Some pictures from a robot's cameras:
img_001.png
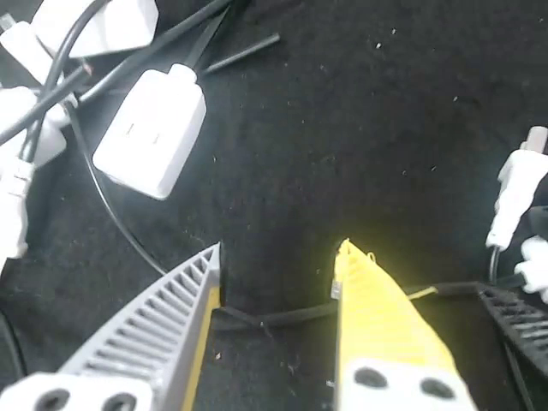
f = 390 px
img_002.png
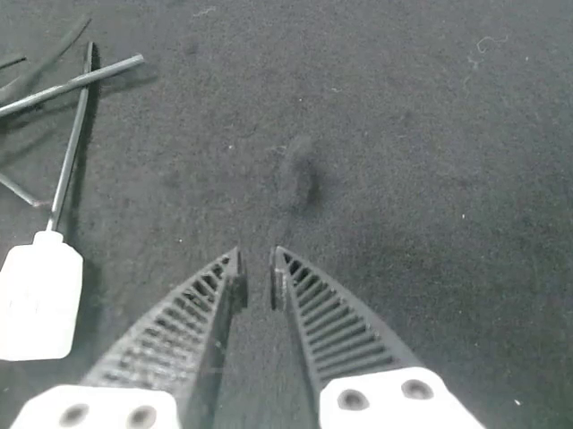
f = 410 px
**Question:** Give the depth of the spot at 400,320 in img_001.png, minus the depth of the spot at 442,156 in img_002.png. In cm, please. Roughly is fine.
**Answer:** -12

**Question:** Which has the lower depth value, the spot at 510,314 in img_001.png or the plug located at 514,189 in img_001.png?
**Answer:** spot at 510,314 in img_001.png

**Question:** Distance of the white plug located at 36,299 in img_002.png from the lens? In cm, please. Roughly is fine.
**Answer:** 18

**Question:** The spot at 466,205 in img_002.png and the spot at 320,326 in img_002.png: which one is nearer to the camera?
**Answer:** spot at 320,326 in img_002.png

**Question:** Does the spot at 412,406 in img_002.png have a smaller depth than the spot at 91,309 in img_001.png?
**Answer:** yep

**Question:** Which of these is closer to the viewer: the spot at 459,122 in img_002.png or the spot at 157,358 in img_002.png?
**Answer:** spot at 157,358 in img_002.png

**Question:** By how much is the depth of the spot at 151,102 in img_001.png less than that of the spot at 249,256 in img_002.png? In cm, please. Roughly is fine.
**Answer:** 4

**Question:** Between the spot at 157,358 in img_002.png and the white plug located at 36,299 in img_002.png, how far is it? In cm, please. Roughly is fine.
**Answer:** 12

